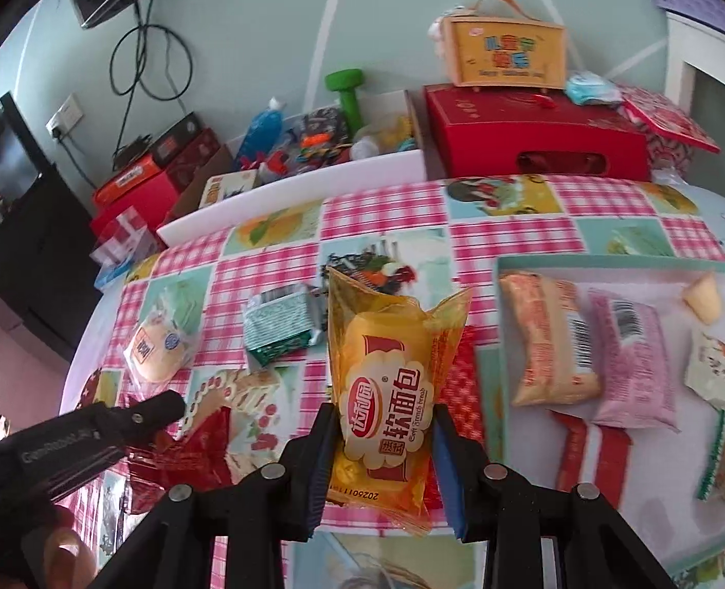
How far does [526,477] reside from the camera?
0.484 ft

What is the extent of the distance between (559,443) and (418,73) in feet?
2.08

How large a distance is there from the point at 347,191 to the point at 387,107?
31.7 cm

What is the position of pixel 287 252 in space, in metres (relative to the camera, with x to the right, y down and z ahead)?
(-0.077, -0.044, 0.319)

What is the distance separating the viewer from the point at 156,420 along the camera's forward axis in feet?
0.43

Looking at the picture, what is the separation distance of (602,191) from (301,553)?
0.44 meters

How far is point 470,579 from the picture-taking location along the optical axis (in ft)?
0.39

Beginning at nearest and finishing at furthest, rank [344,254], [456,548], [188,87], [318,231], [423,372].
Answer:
1. [423,372]
2. [456,548]
3. [344,254]
4. [318,231]
5. [188,87]

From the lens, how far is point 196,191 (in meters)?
0.53

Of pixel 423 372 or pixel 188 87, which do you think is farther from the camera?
pixel 188 87

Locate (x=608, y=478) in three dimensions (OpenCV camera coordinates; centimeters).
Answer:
(13.3, 9.6, 11.0)

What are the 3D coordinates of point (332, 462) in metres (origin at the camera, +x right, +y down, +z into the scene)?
(-0.011, 0.057, 0.097)

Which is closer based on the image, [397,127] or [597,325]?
[597,325]

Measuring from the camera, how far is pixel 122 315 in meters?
0.35

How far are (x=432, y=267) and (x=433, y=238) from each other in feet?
0.11

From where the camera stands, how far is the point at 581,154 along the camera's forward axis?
34.1 cm

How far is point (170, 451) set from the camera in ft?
0.42

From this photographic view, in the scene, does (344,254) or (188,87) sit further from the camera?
(188,87)

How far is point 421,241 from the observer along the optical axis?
28.5cm

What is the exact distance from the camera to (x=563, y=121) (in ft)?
1.09

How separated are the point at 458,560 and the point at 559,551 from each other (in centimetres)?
12.3

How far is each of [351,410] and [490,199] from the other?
10.66 inches

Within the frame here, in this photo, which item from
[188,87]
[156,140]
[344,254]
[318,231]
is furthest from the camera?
[188,87]
